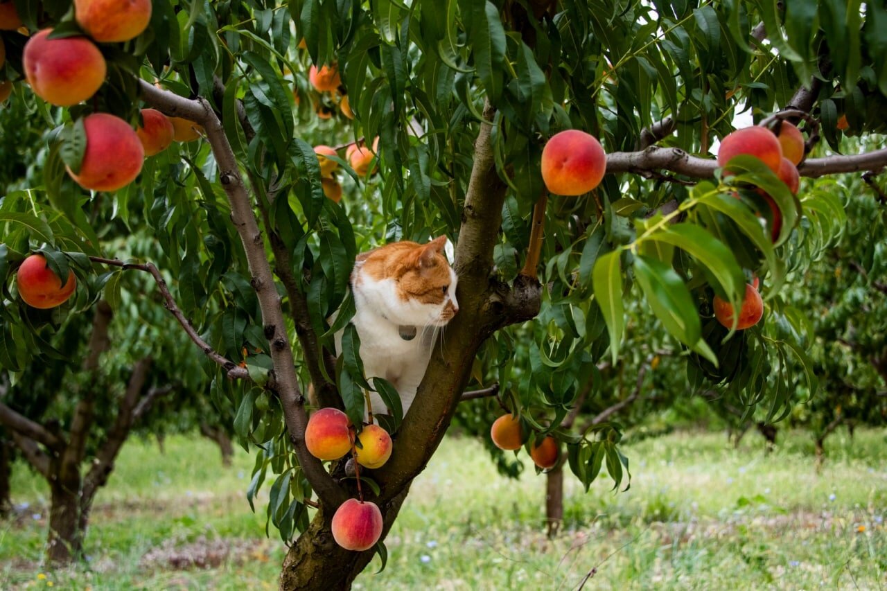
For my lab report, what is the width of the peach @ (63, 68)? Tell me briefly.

Roughly 8 cm.

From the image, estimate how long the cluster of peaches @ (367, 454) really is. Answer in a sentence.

I'd say 18 cm.

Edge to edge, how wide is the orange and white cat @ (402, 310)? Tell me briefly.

15 cm

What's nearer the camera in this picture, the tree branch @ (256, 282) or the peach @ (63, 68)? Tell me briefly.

Closer: the peach

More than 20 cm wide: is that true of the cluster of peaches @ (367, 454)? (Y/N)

N

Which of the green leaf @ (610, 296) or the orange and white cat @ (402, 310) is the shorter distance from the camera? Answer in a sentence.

The green leaf is closer.

